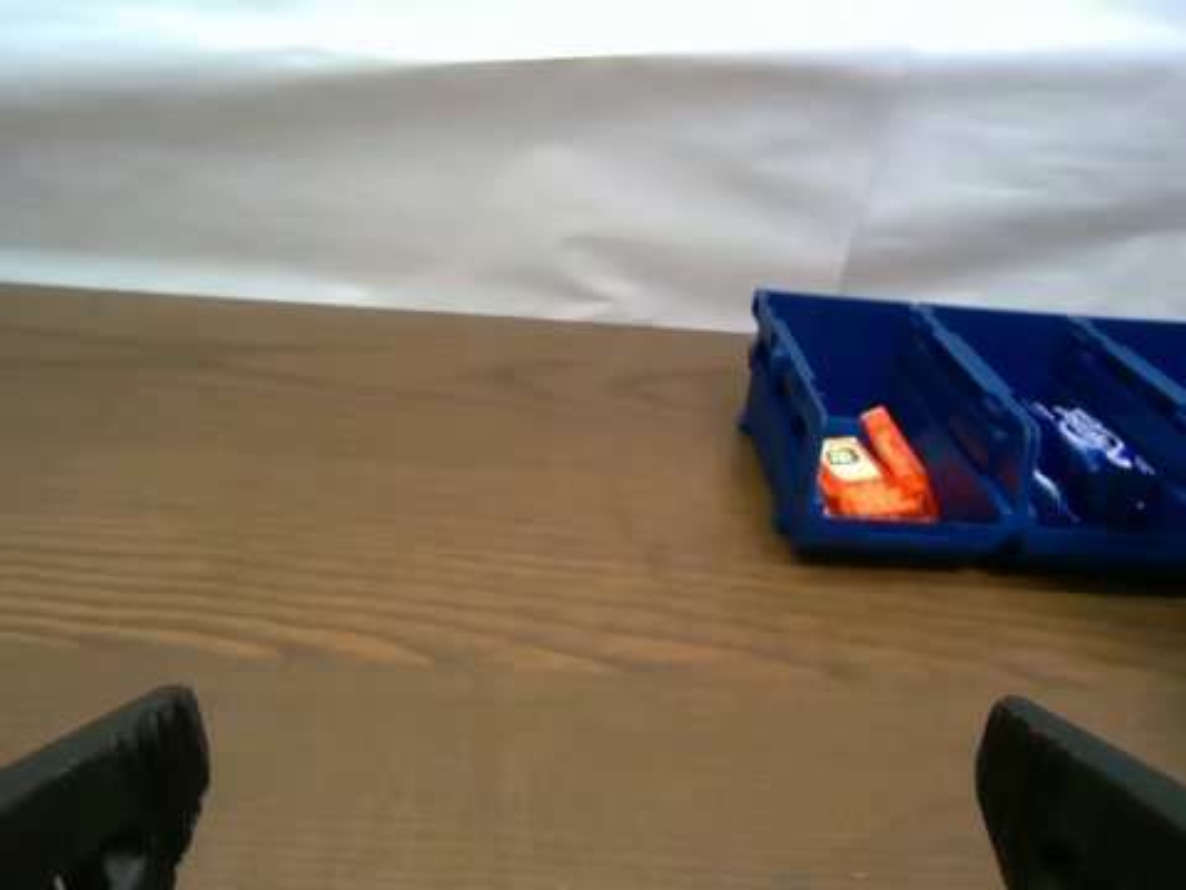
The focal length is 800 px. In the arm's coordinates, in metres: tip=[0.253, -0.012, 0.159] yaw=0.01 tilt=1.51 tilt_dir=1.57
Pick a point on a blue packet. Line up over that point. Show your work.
Blue packet: pixel (1095, 468)
Spot straight below the gripper: below the image
Gap right in the image ≈ 0.257 m
Gap up in the image ≈ 0.290 m
Image right, in the arm's axes = (cos(yaw), sin(yaw)) = (cos(0.01), sin(0.01)) = (1.000, 0.010)
Image up, in the arm's axes = (-sin(yaw), cos(yaw)) = (-0.010, 1.000)
Move = gap right * image right + gap up * image up = 0.257 * (1.000, 0.010) + 0.290 * (-0.010, 1.000) = (0.254, 0.293) m
Target = tip + move = (0.253, -0.012) + (0.254, 0.293) = (0.507, 0.281) m
Length of the move = sqrt(0.254^2 + 0.293^2) = 0.388 m
Lined up before moving (within 0.02 m)? 0.388 >= 0.02, so no
